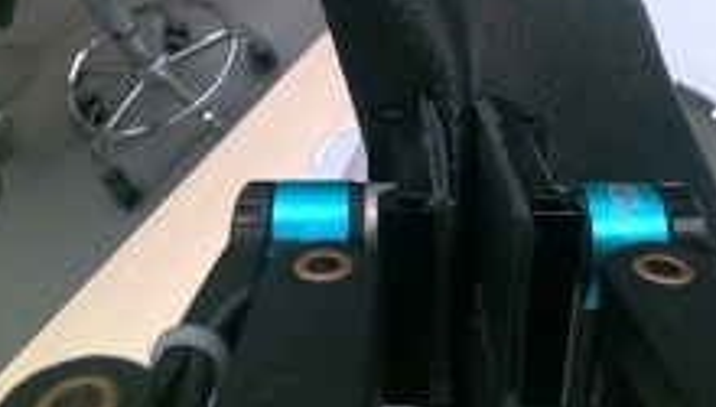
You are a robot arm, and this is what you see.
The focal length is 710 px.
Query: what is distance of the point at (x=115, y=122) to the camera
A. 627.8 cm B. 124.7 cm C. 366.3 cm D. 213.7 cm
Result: B
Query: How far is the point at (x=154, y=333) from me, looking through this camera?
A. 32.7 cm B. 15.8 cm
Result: A
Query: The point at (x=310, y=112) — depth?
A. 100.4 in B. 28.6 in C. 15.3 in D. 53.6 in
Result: C
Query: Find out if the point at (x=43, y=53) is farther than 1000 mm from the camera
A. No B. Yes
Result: B
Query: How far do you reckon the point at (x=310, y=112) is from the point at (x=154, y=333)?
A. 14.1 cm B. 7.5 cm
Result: A
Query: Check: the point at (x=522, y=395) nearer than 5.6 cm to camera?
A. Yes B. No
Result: B
